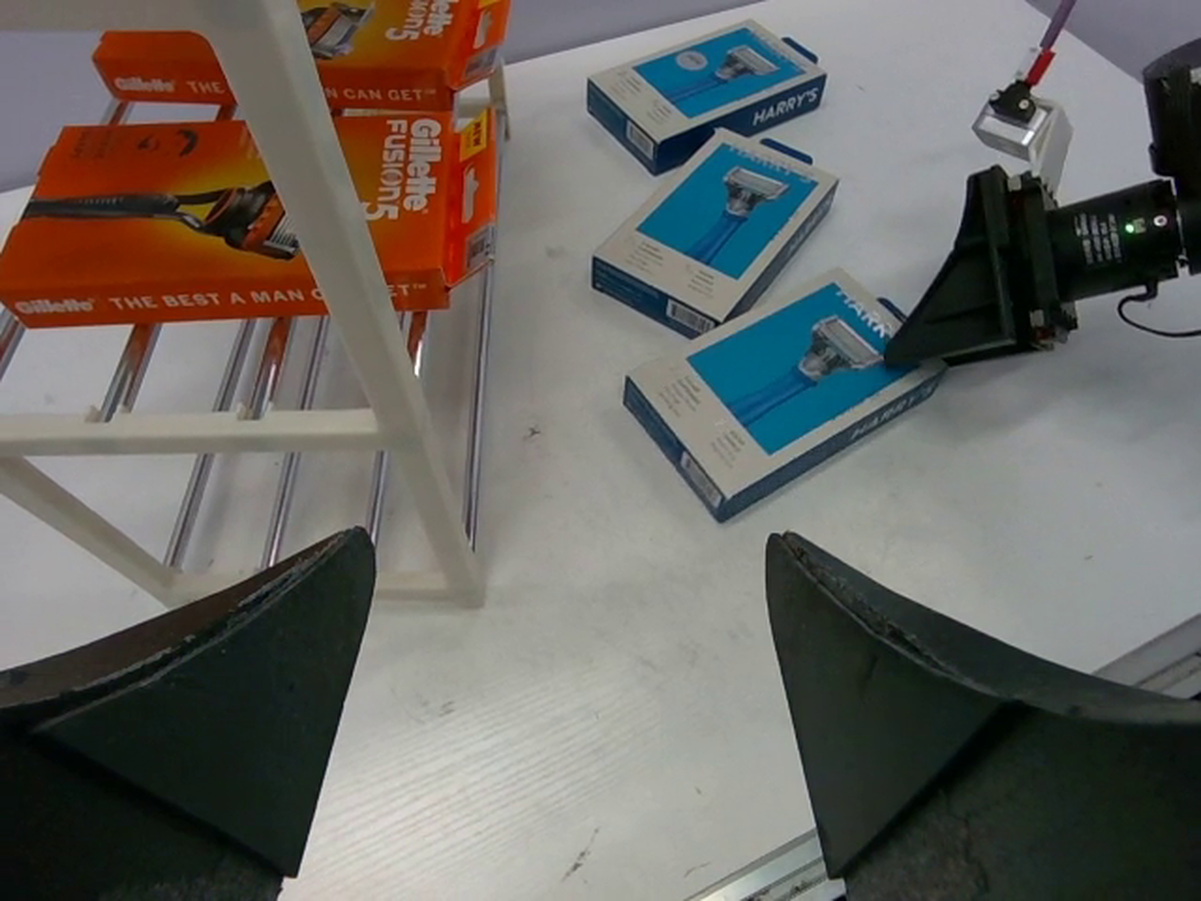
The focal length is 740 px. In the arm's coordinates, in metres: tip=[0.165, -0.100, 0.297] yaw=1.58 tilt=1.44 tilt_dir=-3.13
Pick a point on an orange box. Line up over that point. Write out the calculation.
Orange box: pixel (152, 224)
Spot straight below the gripper: (581, 775)
Offset right in the picture ≈ -0.180 m
Offset up in the picture ≈ 0.175 m
Picture right, in the arm's axes = (cos(yaw), sin(yaw)) = (cos(1.58), sin(1.58)) = (-0.009, 1.000)
Picture up, in the arm's axes = (-sin(yaw), cos(yaw)) = (-1.000, -0.009)
Move = offset right × picture right + offset up × picture up = -0.180 × (-0.009, 1.000) + 0.175 × (-1.000, -0.009) = (-0.173, -0.182) m
Target = tip + move = (0.165, -0.100) + (-0.173, -0.182) = (-0.008, -0.282) m
Length of the move = √((-0.173)² + (-0.182)²) = 0.251 m
Lined up to begin with (within 0.02 m)? 0.251 ≥ 0.02, so no
